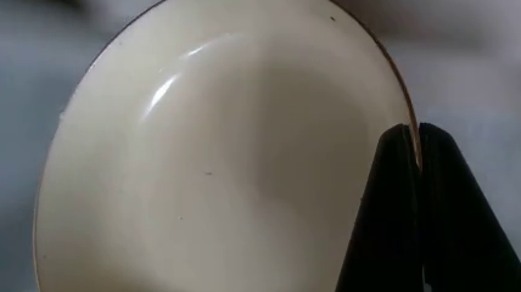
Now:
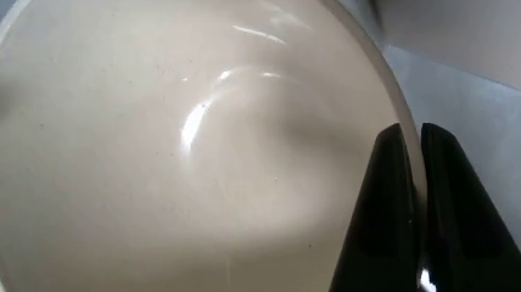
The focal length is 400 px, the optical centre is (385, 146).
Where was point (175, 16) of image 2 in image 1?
out of view
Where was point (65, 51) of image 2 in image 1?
out of view
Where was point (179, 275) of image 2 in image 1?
out of view
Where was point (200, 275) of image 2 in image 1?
out of view
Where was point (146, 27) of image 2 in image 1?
out of view
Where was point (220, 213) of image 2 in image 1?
out of view
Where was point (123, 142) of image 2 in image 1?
out of view
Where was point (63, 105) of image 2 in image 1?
out of view
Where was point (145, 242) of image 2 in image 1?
out of view
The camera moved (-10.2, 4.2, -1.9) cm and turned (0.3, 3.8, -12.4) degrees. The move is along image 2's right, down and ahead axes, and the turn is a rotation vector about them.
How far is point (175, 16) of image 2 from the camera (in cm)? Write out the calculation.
Match in image 1: out of view, so can't triangulate
Estimated depth ≈ 16.4 cm
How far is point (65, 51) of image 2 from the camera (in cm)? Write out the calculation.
Match in image 1: out of view, so can't triangulate
Estimated depth ≈ 16.2 cm
